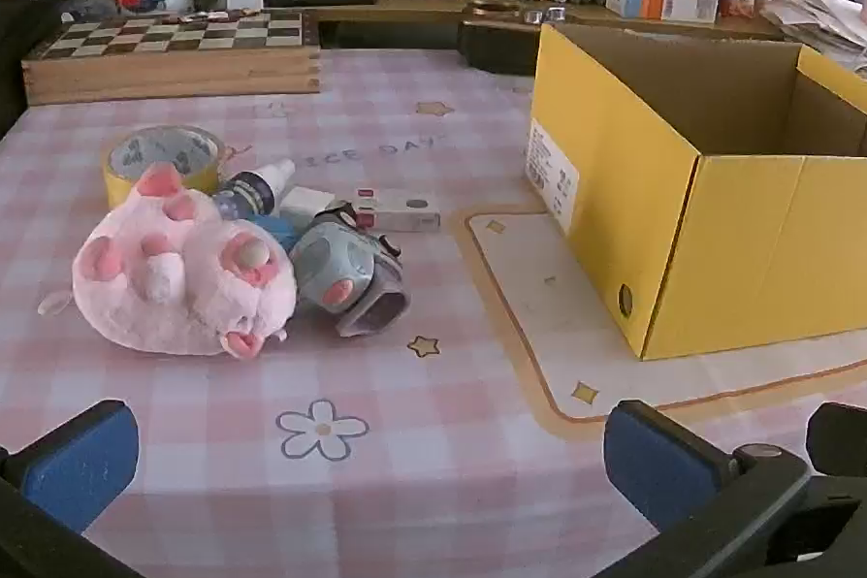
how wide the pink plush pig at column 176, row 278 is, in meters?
0.096 meters

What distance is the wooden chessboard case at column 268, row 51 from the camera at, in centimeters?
Depth: 63.9 centimeters.

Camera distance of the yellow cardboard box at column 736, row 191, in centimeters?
The yellow cardboard box at column 736, row 191 sits about 30.1 centimeters away.

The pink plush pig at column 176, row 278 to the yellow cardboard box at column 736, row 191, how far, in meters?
0.257 meters

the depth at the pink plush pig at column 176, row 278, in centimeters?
31.7 centimeters, roughly.

